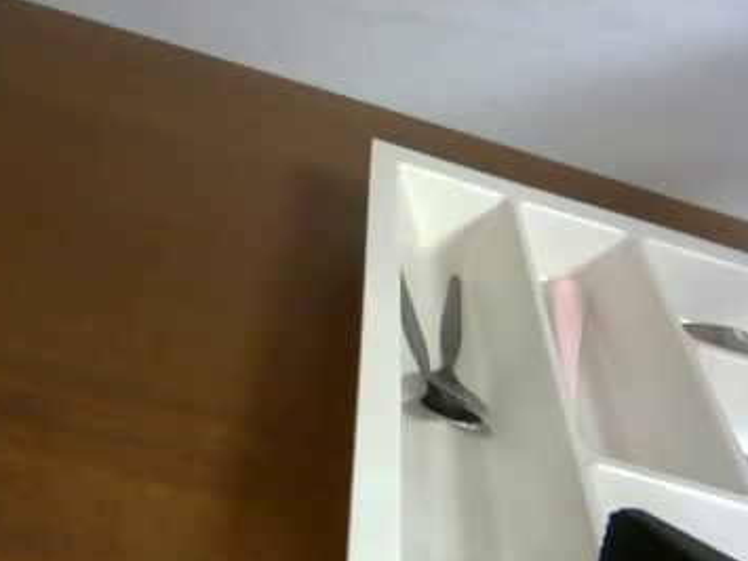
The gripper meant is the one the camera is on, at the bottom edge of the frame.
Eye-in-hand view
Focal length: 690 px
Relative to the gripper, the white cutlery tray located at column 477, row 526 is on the right.
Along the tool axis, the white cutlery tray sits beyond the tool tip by 15.2 centimetres.
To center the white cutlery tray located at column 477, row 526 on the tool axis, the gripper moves 8.5 centimetres right and 14.2 centimetres down.
